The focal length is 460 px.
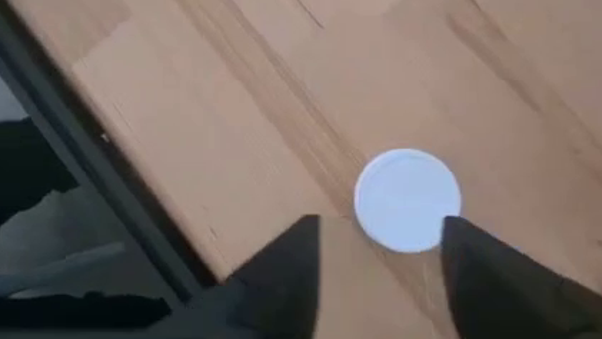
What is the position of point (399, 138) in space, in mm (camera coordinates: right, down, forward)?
(49, -16, 228)

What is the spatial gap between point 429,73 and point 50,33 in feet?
0.700

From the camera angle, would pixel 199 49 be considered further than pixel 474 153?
Yes

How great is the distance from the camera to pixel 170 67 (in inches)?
10.10

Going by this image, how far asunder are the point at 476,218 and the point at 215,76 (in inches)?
6.01

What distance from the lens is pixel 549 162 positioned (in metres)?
0.211

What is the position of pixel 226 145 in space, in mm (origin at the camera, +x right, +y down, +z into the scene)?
(-38, -13, 249)

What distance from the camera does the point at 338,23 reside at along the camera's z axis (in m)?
0.236

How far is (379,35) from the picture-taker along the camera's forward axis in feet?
0.759

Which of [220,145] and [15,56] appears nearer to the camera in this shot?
[220,145]

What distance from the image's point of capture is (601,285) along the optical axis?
0.205 meters

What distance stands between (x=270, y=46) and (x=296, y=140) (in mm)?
52

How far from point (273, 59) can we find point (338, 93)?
39 millimetres

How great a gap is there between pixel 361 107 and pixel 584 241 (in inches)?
4.86

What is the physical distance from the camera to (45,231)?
0.361 metres

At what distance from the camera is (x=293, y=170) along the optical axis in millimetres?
240

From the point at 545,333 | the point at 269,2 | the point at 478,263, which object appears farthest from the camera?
the point at 269,2

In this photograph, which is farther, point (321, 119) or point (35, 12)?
point (35, 12)

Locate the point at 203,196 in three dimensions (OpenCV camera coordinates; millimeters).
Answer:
(-51, 14, 251)

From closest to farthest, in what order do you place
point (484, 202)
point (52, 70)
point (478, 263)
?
point (478, 263), point (484, 202), point (52, 70)

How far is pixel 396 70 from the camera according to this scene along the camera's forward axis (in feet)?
0.751

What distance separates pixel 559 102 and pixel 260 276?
197 mm

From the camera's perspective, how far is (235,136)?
0.812 feet
